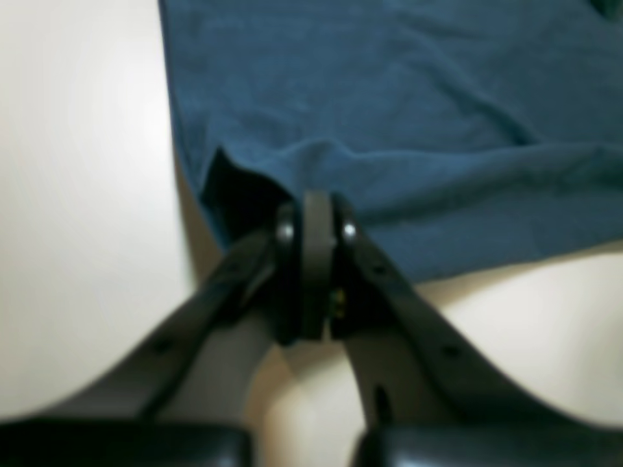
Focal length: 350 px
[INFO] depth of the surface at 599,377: 10 inches.
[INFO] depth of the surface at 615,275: 11 inches.
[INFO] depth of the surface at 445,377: 2 inches.
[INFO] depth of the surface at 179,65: 8 inches.
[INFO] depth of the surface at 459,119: 10 inches.
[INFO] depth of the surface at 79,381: 6 inches.
